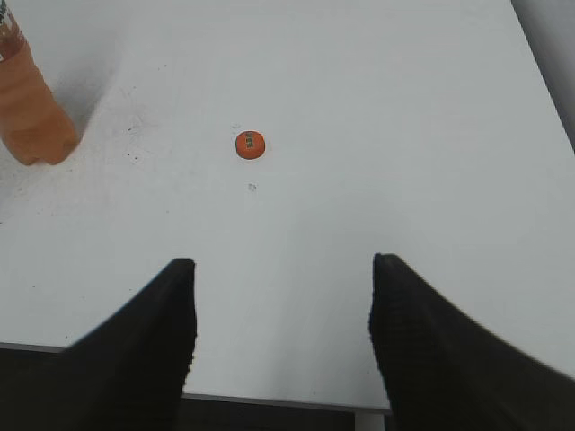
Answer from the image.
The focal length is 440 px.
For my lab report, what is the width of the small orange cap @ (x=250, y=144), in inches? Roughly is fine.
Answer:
1 inch.
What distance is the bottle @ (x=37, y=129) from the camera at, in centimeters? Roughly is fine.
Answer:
40 centimeters.
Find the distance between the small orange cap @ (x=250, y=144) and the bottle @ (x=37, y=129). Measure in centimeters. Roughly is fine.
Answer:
19 centimeters.
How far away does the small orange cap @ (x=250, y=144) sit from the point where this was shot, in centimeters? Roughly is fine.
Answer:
44 centimeters.
